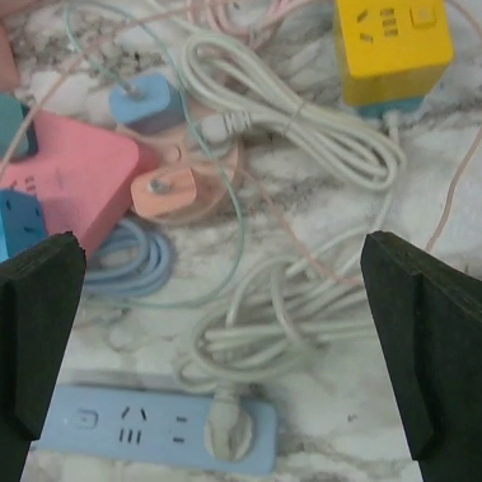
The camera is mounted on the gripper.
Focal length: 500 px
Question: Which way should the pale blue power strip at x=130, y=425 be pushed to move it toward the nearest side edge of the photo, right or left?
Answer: left

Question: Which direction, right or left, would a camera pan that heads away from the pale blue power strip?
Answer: right

